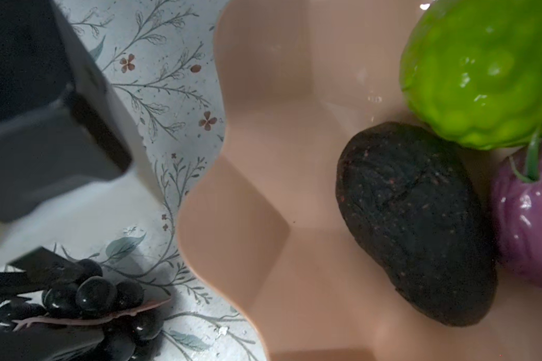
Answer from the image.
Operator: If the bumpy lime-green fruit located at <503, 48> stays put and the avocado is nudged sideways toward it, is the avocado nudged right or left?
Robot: right
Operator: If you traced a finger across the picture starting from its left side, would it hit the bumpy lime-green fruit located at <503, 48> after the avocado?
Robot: yes
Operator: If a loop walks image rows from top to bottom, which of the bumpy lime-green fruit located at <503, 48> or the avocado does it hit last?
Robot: the avocado
